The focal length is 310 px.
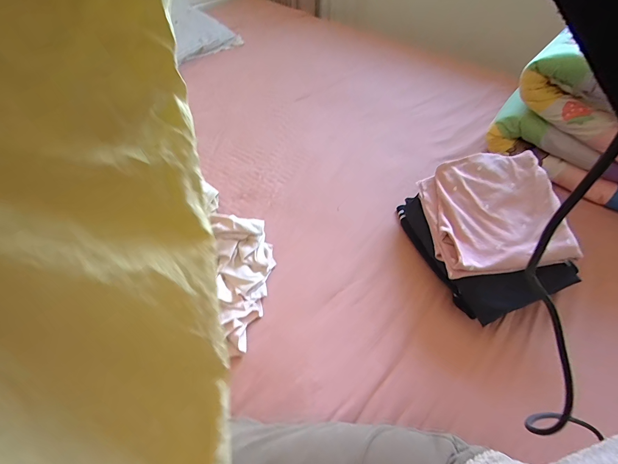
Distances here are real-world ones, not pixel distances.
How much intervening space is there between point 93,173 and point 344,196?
2.351 ft

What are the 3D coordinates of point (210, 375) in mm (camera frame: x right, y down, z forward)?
(-106, 154, 331)

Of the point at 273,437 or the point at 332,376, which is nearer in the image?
the point at 273,437

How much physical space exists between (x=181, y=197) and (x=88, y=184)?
6.5 cm

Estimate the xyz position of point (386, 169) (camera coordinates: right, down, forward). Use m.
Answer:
(0.237, -0.190, 0.949)

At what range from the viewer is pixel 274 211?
854mm

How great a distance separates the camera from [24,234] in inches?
7.97

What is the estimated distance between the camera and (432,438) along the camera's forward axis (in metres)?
0.441

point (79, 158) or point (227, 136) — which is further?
point (227, 136)

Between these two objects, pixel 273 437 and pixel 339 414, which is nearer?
pixel 273 437

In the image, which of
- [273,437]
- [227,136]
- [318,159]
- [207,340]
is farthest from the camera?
[227,136]

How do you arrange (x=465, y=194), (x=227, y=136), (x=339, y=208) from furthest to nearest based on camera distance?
(x=227, y=136), (x=339, y=208), (x=465, y=194)

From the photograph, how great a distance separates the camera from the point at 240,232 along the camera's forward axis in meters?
0.698

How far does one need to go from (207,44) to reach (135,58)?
143.7 centimetres

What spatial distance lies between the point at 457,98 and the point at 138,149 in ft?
4.175

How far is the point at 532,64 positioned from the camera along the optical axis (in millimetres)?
841

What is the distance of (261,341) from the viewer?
60.1cm

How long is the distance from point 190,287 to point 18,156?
0.499 feet

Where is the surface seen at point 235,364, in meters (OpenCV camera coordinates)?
(-0.136, 0.246, 0.577)

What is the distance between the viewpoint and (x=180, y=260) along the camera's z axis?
10.97 inches

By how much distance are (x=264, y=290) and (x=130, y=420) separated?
0.383 metres

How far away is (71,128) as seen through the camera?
0.640 feet

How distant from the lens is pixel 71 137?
197 mm
